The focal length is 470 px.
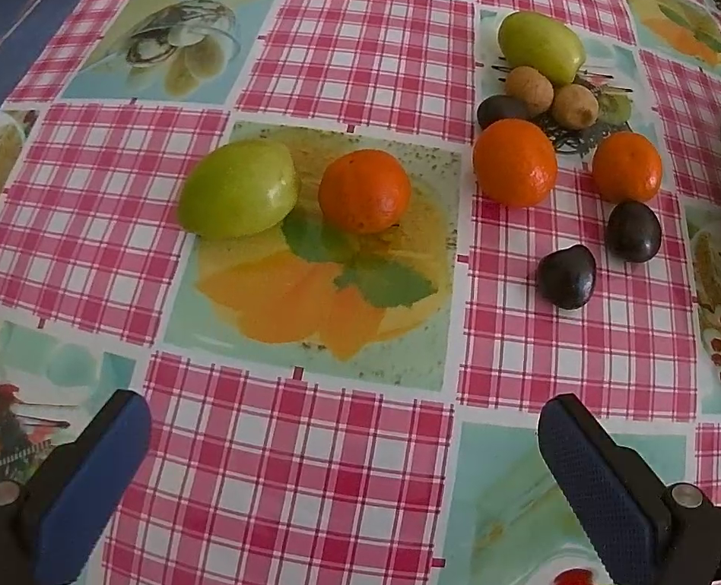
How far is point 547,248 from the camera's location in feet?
0.658

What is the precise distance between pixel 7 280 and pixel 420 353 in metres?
0.201

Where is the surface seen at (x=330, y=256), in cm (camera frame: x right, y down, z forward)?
(-1.3, -1.5, 19.6)

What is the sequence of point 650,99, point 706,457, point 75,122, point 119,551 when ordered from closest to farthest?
point 119,551 → point 706,457 → point 75,122 → point 650,99

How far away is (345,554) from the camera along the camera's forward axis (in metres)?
0.152

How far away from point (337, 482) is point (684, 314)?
179 mm

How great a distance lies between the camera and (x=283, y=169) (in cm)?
17.5

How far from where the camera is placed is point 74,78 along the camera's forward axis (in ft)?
0.751

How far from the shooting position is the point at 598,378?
7.08 inches

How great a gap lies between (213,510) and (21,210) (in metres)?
0.182

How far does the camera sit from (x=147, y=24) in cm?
24.7

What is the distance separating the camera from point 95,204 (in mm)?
201

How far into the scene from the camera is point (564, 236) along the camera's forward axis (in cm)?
20.3

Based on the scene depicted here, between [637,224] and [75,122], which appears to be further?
[75,122]

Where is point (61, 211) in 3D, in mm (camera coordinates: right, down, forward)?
(-152, -39, 199)

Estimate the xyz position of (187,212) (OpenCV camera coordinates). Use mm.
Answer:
(-69, -32, 177)

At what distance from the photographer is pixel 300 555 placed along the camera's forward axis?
0.496 feet

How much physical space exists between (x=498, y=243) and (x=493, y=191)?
0.024 meters

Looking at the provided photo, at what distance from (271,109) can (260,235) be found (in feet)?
0.232

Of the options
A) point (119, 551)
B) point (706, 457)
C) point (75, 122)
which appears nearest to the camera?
point (119, 551)

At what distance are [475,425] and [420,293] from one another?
0.191ft

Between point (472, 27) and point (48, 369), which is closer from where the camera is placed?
point (48, 369)

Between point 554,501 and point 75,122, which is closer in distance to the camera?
point 554,501
